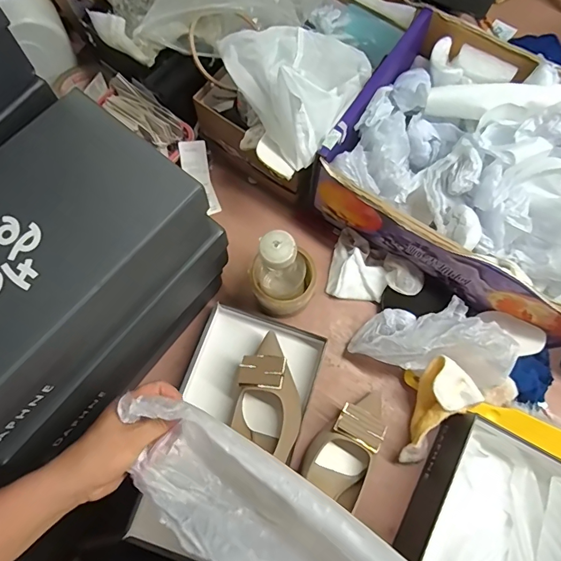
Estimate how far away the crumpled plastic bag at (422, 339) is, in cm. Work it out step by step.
Edges: (367, 320), (514, 365)
Real size ~ 19.6 cm
Size in pixels = sqrt((514 - 367)**2 + (365 - 320)**2) = 154 px
Focal length ~ 420 px
Distance = focal length * real size / size in pixels = 420 * 19.6 / 154 = 53.5 cm
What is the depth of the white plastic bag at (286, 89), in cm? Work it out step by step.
Edges: (220, 40), (338, 121)
Real size ~ 18.0 cm
Size in pixels = sqrt((338 - 220)**2 + (121 - 40)**2) = 143 px
Distance = focal length * real size / size in pixels = 420 * 18.0 / 143 = 52.9 cm
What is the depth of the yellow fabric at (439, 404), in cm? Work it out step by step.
Edges: (399, 461), (476, 385)
Real size ~ 13.7 cm
Size in pixels = sqrt((476 - 399)**2 + (461 - 385)**2) = 108 px
Distance = focal length * real size / size in pixels = 420 * 13.7 / 108 = 53.3 cm
